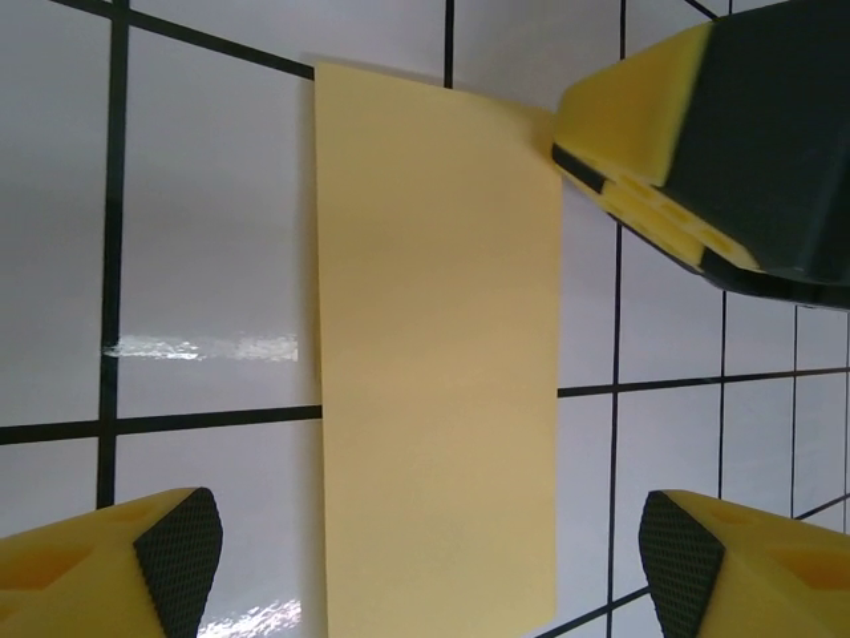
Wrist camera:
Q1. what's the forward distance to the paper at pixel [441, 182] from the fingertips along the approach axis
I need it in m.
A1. 0.115

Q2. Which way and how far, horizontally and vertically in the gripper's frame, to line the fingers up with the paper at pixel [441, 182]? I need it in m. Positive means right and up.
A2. (0.004, 0.035)

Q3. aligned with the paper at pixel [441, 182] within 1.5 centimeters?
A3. No.

